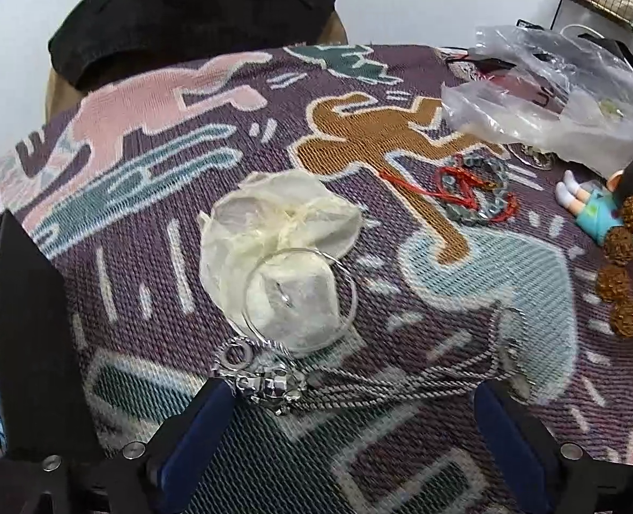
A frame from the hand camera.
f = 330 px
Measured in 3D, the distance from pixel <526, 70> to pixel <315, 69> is 21.0 centimetres.
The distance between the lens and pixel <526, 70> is 23.0 centimetres.
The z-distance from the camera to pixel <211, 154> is 21.7 centimetres.
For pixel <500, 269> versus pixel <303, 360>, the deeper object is pixel <500, 269>.
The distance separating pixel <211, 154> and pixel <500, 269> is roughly 20.0 centimetres.
